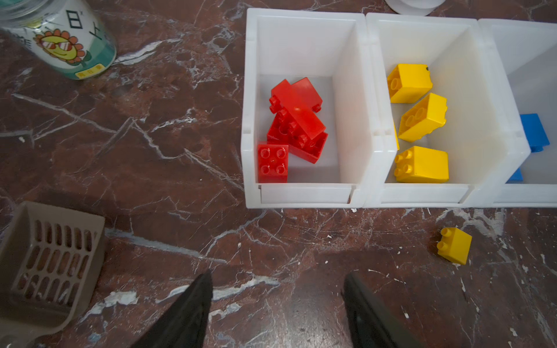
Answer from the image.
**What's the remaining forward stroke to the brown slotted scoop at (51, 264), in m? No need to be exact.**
Around 0.08 metres

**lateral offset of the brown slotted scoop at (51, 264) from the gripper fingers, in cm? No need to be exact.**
24 centimetres left

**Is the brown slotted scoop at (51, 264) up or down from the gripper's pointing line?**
Down

